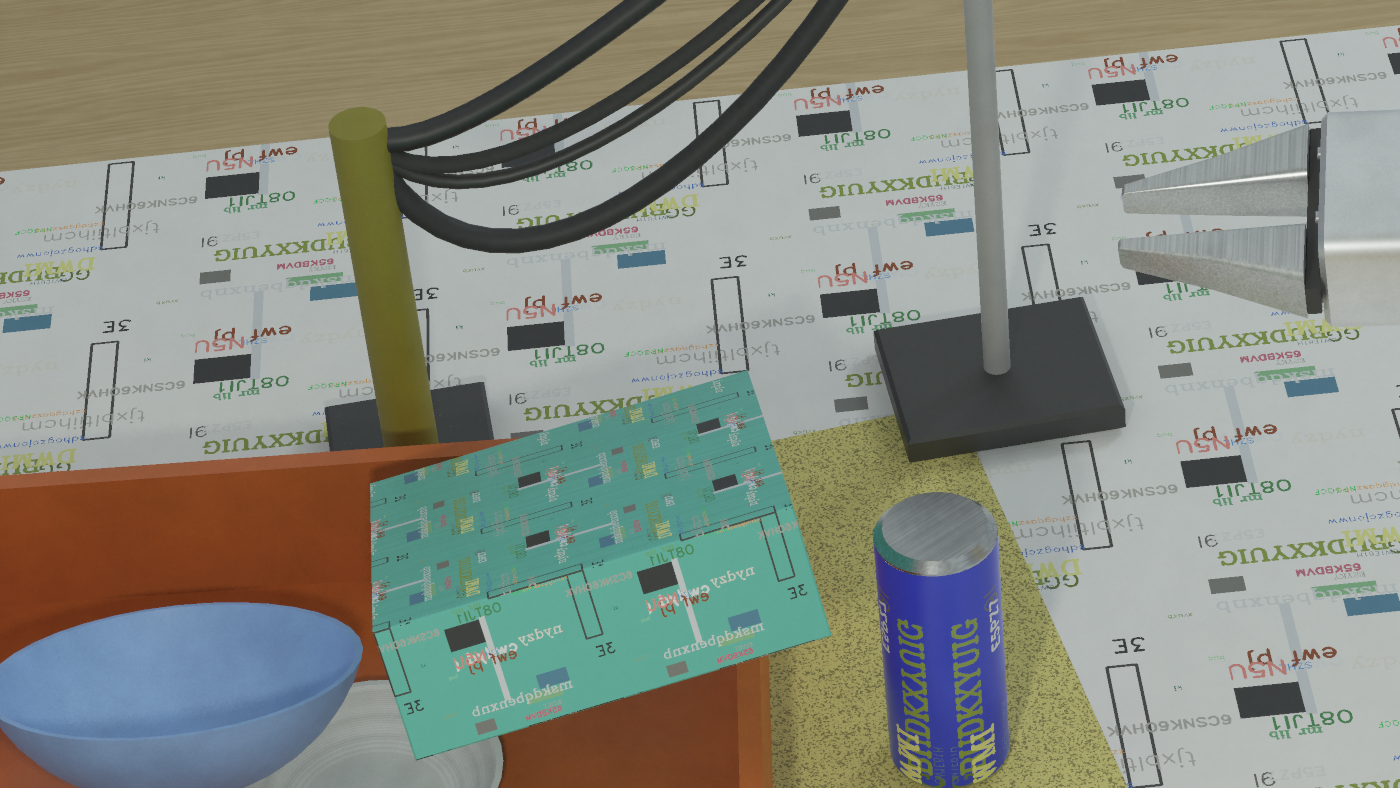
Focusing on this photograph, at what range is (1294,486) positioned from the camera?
6.382 ft

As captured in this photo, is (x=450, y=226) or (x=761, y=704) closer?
(x=761, y=704)

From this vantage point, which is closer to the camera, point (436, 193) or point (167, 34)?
point (436, 193)

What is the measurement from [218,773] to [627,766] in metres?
0.196

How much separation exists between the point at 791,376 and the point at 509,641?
41.6cm

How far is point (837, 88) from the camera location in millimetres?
2237

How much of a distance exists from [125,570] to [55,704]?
126 millimetres

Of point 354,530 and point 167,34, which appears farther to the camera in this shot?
point 167,34

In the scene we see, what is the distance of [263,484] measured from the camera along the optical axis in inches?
75.11

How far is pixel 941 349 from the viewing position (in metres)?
2.025

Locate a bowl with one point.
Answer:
[178, 694]

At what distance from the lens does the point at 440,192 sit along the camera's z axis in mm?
2193

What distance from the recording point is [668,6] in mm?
3765

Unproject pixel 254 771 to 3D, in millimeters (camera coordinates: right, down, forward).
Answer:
(-190, 161, 1750)

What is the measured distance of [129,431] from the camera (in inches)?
80.92

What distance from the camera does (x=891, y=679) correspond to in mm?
1778

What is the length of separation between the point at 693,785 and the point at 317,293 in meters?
0.434

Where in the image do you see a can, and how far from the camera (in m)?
(942, 639), 1.744 m

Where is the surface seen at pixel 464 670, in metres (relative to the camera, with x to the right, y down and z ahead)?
(-0.096, 0.112, 1.664)
